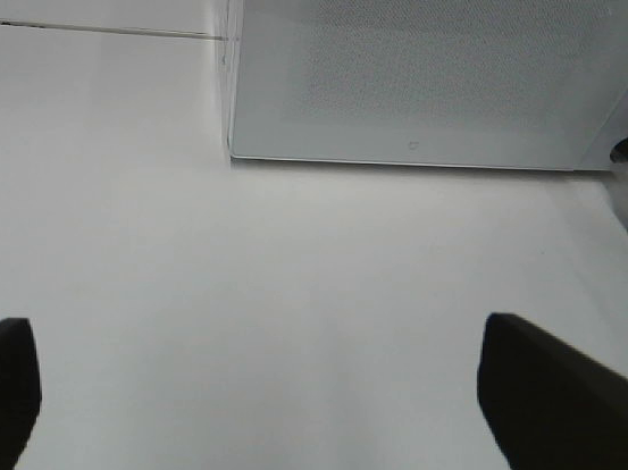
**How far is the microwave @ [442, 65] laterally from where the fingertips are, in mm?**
Looks like 152mm right.

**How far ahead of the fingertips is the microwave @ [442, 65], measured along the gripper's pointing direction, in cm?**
Close to 37cm.

